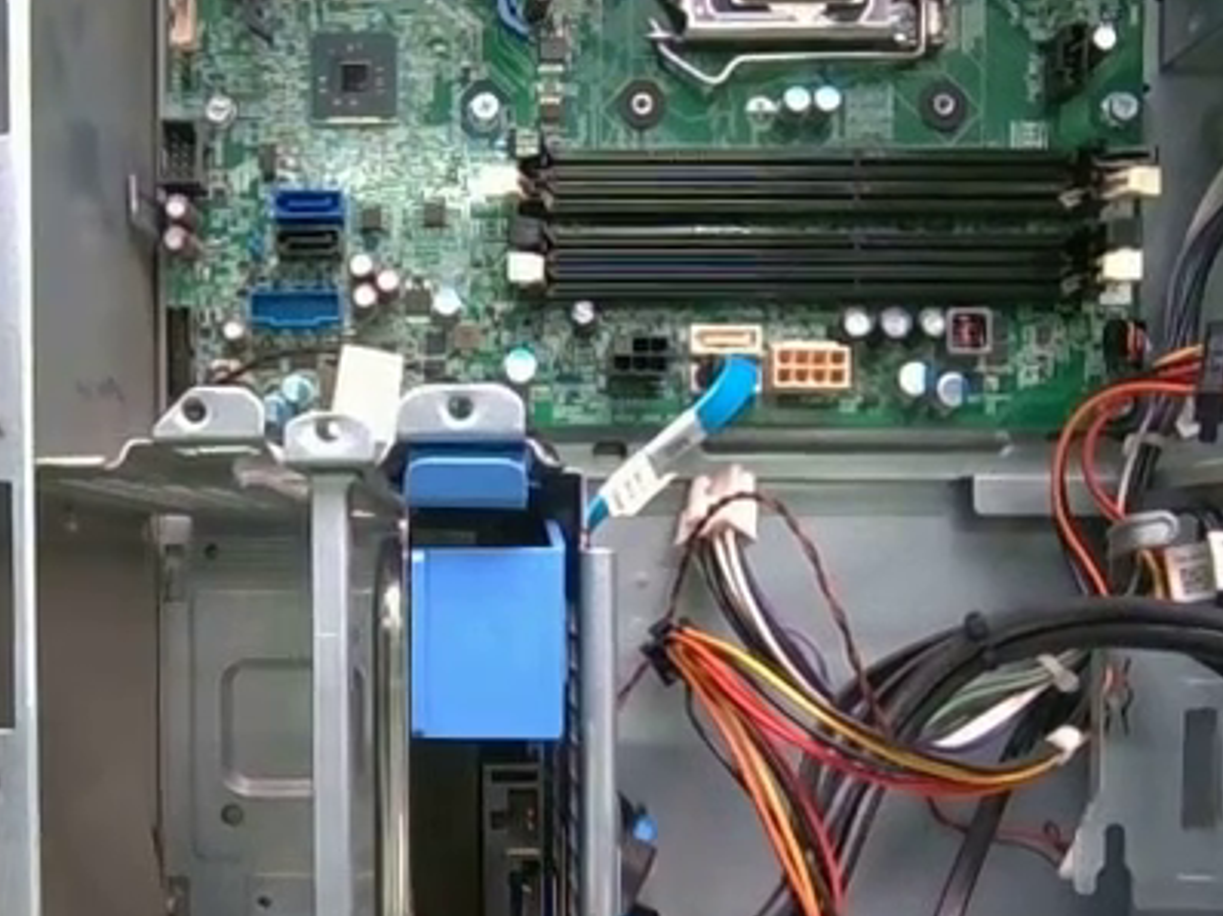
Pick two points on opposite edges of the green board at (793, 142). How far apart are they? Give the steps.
True span ≈ 23.5 cm
Edges: (204, 142), (1135, 142)
Apparent span = 1135 − 204 = 931 px
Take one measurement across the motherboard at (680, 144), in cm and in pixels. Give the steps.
True span ≈ 24.5 cm
Edges: (164, 144), (1138, 144)
Apparent span = 1138 − 164 = 974 px
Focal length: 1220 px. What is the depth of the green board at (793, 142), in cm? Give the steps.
Depth = focal length × true span / apparent span = 1220 × 23.5 / 931 = 30.8 cm
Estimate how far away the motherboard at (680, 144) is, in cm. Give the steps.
Depth = focal length × true span / apparent span = 1220 × 24.5 / 974 = 30.7 cm
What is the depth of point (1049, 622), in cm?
25.7
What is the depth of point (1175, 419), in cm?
28.8
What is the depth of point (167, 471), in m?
0.19
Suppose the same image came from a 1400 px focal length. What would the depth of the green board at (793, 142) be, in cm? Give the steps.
Depth = focal length × true span / apparent span = 1400 × 23.5 / 931 = 35.3 cm
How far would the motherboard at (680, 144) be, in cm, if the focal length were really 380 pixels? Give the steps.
Depth = focal length × true span / apparent span = 380 × 24.5 / 974 = 9.6 cm
